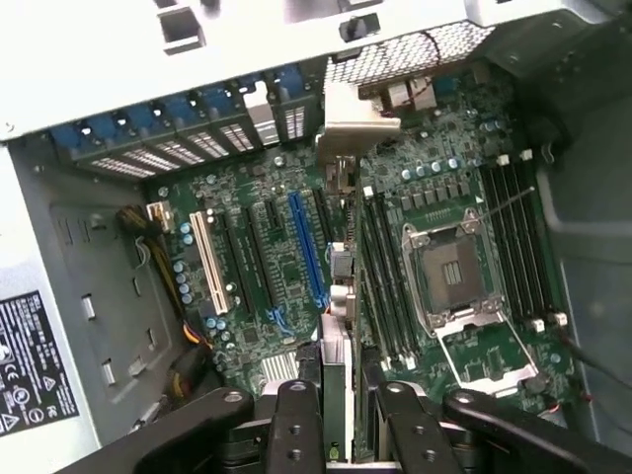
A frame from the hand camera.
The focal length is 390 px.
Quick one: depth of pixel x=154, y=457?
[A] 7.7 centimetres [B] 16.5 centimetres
[A] 7.7 centimetres
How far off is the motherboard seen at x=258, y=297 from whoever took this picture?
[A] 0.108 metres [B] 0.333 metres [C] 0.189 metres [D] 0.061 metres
[B] 0.333 metres
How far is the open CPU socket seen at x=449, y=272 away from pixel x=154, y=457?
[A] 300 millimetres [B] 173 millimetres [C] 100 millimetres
[A] 300 millimetres
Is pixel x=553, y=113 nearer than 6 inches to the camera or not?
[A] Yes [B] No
[B] No
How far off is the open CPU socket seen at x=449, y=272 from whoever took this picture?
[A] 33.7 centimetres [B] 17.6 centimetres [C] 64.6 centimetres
[A] 33.7 centimetres
